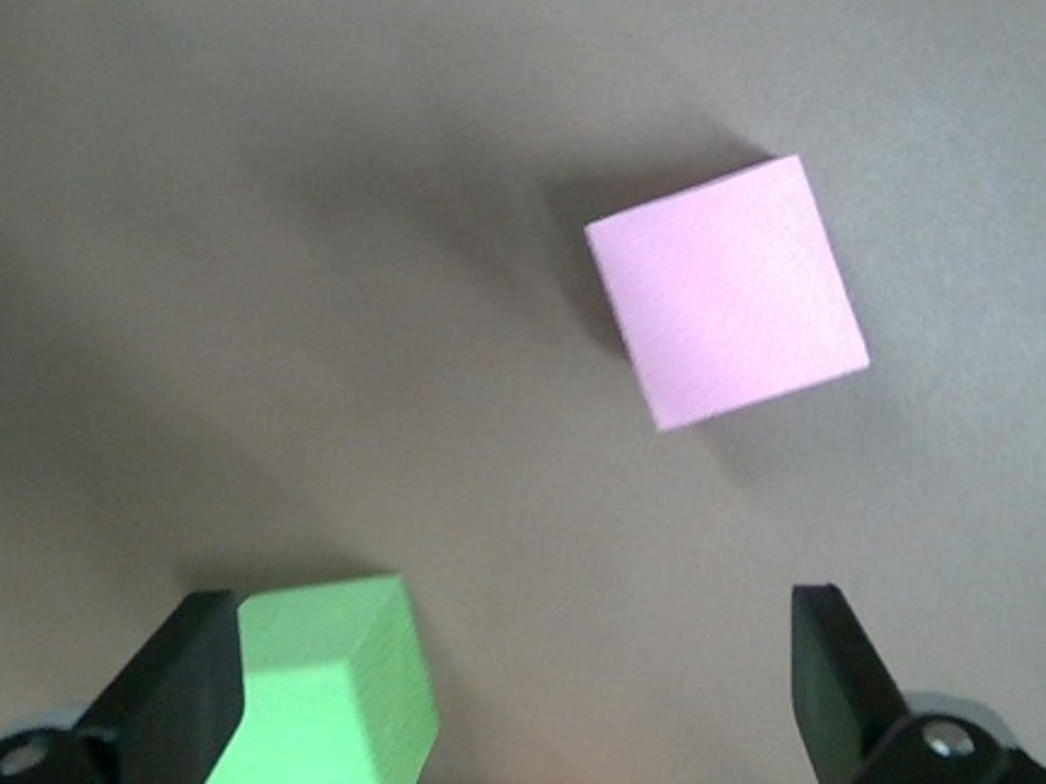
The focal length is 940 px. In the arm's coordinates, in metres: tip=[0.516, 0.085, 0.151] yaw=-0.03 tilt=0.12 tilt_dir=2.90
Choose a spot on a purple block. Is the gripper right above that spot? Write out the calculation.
Purple block: at (727, 291)
Where the gripper would land: (598, 394)
Error right in the image ≈ 0.040 m
Error up in the image ≈ 0.043 m
Image right, in the arm's axes = (cos(yaw), sin(yaw)) = (cos(-0.03), sin(-0.03)) = (1.000, -0.030)
Image up, in the arm's axes = (-sin(yaw), cos(yaw)) = (0.030, 1.000)
Move = error right · image right + error up · image up = 0.040 · (1.000, -0.030) + 0.043 · (0.030, 1.000) = (0.041, 0.042) m
Target = tip + move = (0.516, 0.085) + (0.041, 0.042) = (0.557, 0.127) m
Length of the move = √(0.041² + 0.042²) = 0.059 m
Lined up (within 0.02 m)? 0.059 ≥ 0.02, so no
